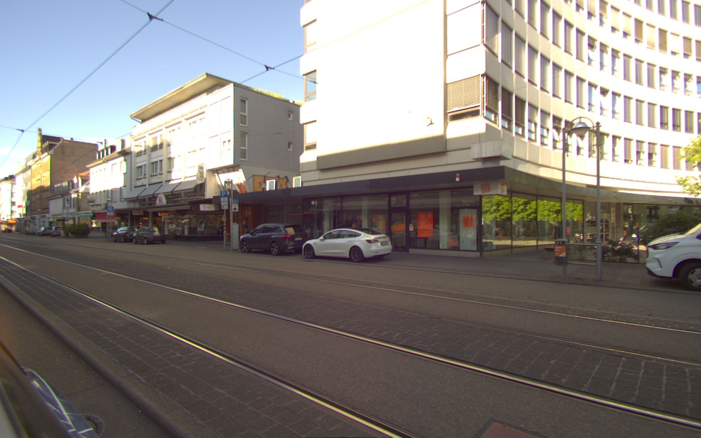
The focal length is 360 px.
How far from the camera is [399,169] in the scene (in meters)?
19.1

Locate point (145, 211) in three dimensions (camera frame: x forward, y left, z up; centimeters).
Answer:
(4451, 2433, 71)

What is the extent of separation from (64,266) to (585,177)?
2946cm

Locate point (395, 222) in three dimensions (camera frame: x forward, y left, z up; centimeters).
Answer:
(1925, -268, -23)

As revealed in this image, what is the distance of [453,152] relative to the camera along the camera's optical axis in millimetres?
17091

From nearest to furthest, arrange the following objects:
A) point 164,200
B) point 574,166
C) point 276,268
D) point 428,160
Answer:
point 276,268
point 428,160
point 574,166
point 164,200

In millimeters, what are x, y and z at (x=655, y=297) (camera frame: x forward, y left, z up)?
(7460, -6356, -1591)

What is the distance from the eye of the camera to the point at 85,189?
62.4 metres

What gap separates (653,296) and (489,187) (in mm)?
7528

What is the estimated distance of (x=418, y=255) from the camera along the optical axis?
16.9 m

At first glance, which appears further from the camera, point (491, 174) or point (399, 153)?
point (399, 153)

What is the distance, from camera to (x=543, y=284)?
30.2ft

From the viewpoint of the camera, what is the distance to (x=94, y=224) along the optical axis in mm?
55490

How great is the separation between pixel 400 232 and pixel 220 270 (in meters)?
10.4

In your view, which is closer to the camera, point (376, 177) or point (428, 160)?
point (428, 160)

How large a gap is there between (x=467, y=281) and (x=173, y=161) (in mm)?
37238

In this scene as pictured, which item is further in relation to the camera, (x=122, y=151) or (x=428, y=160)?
(x=122, y=151)

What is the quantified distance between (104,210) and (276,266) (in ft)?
140

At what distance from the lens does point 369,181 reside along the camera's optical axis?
17993 millimetres

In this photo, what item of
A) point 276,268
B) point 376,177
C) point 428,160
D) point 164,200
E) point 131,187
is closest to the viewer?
point 276,268

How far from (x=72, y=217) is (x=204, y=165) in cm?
4458

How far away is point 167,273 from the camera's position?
34.2 feet

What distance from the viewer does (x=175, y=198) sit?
37.2 metres
